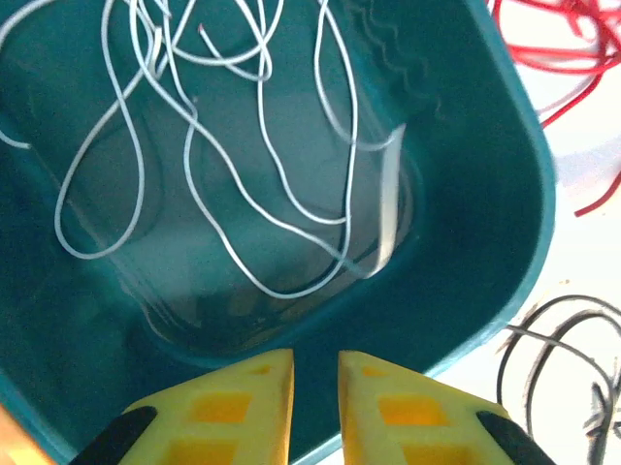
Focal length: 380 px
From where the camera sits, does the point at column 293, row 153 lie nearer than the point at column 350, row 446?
No.
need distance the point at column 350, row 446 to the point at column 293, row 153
Approximately 5 inches.
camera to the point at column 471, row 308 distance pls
Roughly 5 inches.
